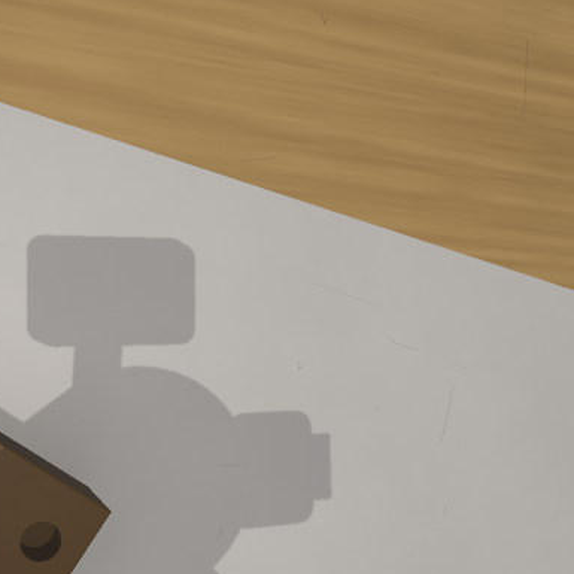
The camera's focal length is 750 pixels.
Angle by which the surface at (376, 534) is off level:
0°
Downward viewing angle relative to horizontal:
66°
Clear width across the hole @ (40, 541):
0.011 m
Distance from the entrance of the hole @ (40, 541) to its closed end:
0.017 m
